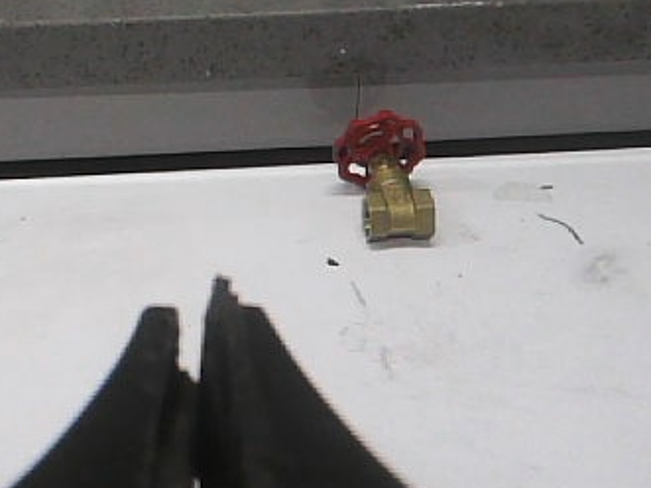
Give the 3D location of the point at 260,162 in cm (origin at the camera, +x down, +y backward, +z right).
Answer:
(-5.0, -58.6, -3.9)

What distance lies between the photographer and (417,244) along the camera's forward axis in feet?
1.662

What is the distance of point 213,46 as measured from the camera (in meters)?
0.540

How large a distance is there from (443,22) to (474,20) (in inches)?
0.70

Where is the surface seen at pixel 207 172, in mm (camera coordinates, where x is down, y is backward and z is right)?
(-43, -573, -70)

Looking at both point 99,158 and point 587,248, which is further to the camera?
point 99,158

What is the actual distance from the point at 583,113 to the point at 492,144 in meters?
0.056

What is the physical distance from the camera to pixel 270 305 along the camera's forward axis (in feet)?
1.495

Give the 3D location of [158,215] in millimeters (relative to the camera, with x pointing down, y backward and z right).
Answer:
(-15, -525, -92)

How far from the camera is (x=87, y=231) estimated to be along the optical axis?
50.7cm

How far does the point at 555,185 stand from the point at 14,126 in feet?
1.033

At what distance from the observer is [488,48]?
56.5 centimetres

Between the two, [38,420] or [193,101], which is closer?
[38,420]

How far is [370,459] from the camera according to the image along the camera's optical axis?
0.088 metres

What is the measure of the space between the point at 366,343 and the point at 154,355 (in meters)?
0.326

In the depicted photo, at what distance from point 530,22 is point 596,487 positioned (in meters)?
0.287

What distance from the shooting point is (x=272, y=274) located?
0.478 m

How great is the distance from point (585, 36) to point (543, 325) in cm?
20.3

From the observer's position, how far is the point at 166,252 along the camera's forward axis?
0.493 m

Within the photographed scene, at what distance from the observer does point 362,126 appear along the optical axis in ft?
1.731

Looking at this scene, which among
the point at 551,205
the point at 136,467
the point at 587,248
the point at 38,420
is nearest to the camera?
the point at 136,467

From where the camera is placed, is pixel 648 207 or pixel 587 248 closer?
pixel 587 248

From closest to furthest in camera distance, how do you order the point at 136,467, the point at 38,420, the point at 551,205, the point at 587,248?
the point at 136,467, the point at 38,420, the point at 587,248, the point at 551,205
